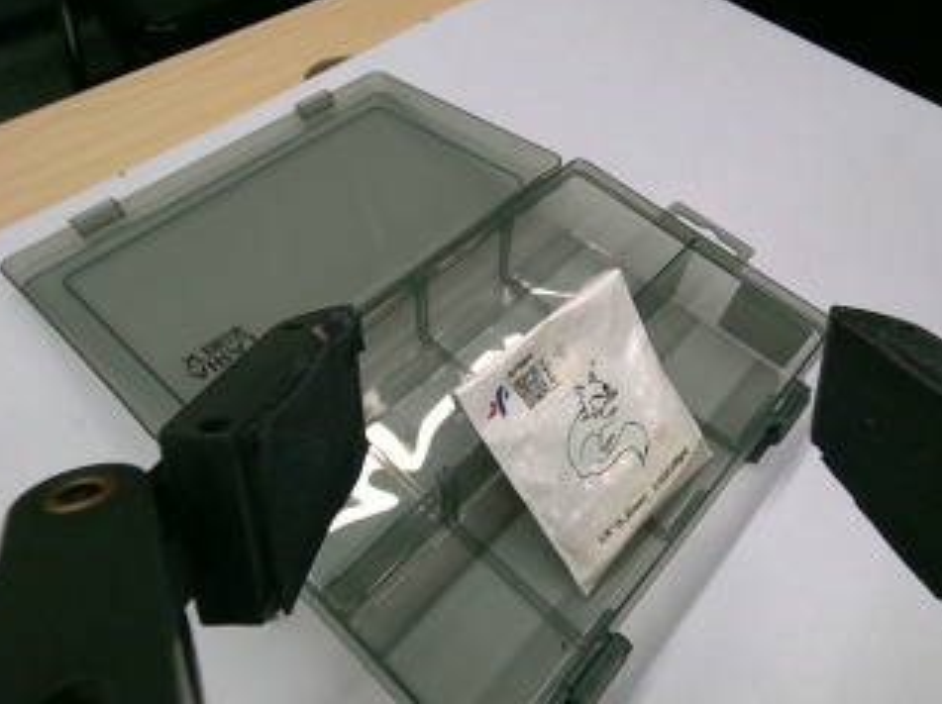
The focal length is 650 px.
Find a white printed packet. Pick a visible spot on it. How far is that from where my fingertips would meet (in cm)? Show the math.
Where the fingertips would meet: pixel (607, 359), depth ≈ 11.2 cm
White printed packet: pixel (575, 408), depth ≈ 21.8 cm
Ahead = object depth - fingertip depth = 21.8 - 11.2 = 10.6 cm
Right of the fingertips ≈ -0.1 cm
Down from the fingertips ≈ 1.8 cm
Total distance = sqrt(ahead^2 + right^2 + down^2) = sqrt(10.6^2 + (-0.1)^2 + 1.8^2) = 10.8 cm
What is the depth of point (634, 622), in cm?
21.7
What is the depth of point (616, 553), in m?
0.220
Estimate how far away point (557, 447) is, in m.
0.213
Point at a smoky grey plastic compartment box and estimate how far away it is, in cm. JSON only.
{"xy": [384, 206], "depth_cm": 29.8}
